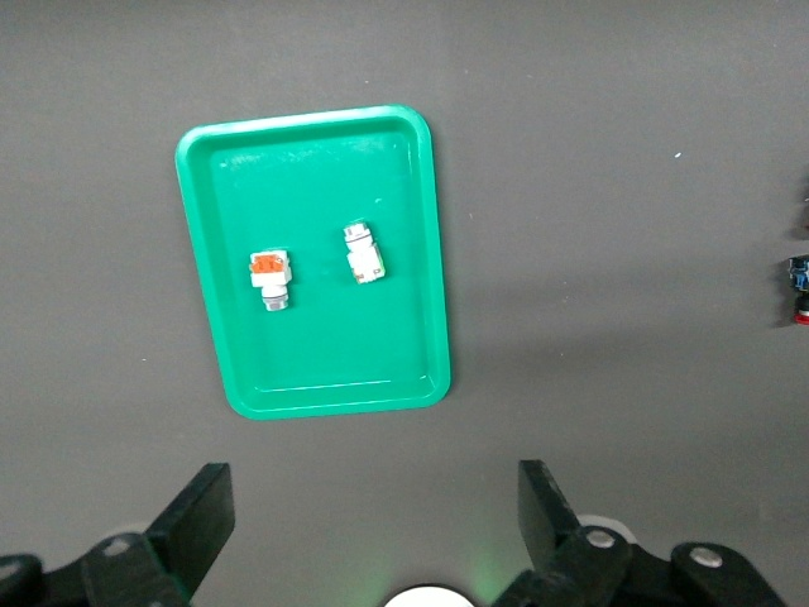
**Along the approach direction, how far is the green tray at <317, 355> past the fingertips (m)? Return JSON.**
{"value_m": 0.419}

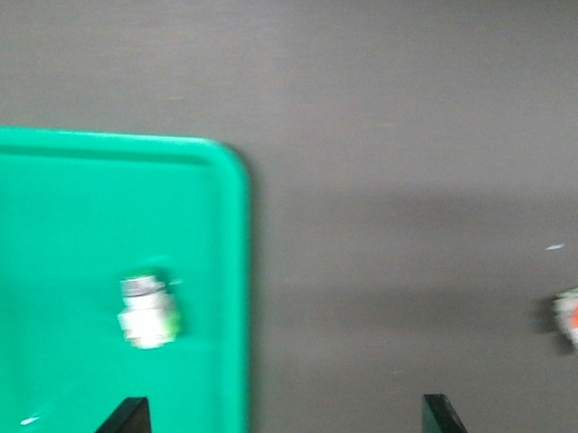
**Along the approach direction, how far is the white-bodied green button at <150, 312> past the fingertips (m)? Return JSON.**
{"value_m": 0.218}

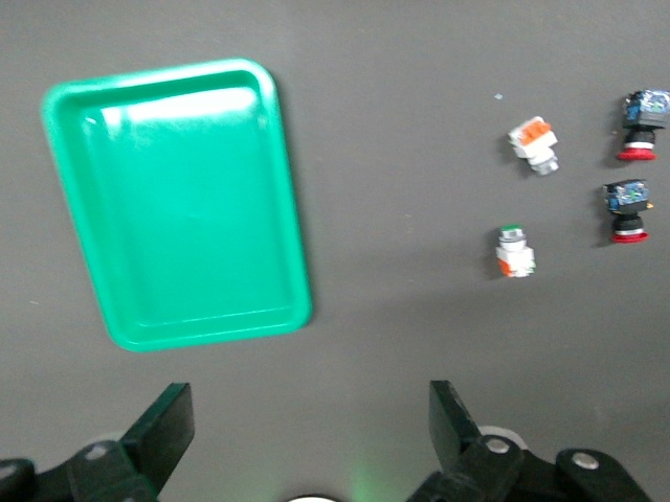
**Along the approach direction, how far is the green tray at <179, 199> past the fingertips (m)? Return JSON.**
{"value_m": 0.350}

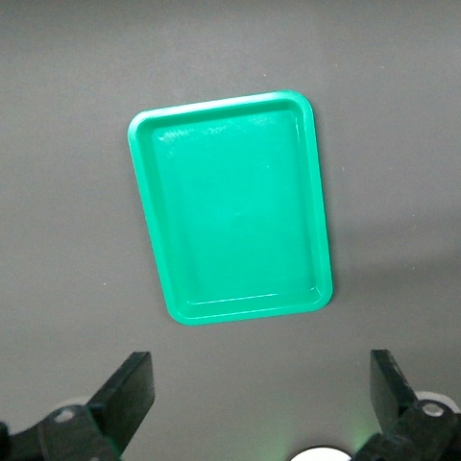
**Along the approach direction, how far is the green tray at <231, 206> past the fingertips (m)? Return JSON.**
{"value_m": 0.417}

